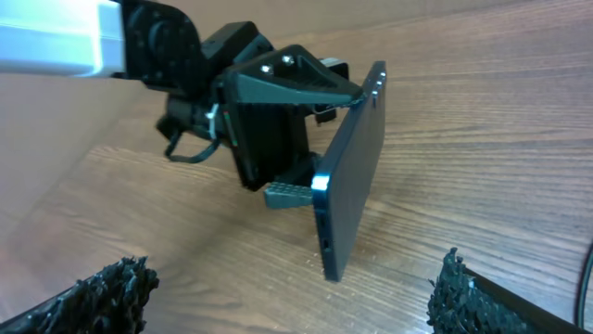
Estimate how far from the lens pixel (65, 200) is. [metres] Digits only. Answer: 0.660
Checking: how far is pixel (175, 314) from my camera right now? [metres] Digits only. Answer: 0.363
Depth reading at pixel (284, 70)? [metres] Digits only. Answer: 0.208
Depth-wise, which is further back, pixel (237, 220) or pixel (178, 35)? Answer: pixel (237, 220)
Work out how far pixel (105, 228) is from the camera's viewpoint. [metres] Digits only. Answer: 0.533
